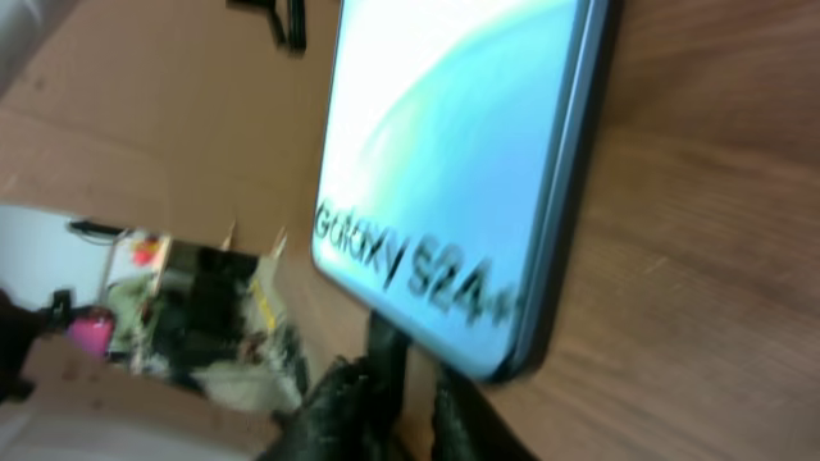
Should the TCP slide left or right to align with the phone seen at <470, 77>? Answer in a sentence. The phone seen at <470, 77> lies to the gripper's right.
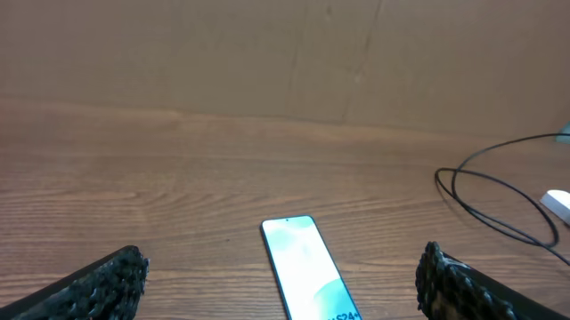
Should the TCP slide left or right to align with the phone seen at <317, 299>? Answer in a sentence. The phone seen at <317, 299> lies to the gripper's right.
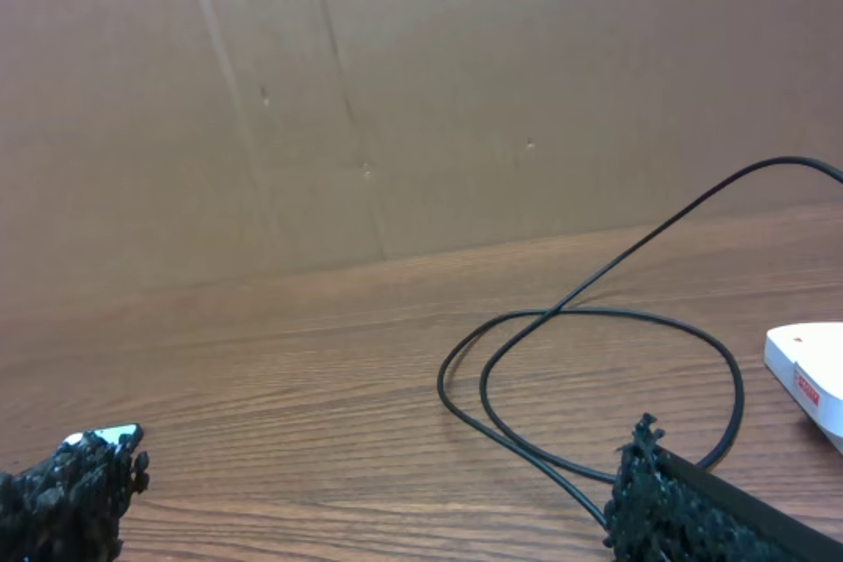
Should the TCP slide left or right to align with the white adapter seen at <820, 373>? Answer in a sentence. The white adapter seen at <820, 373> lies to the gripper's right.
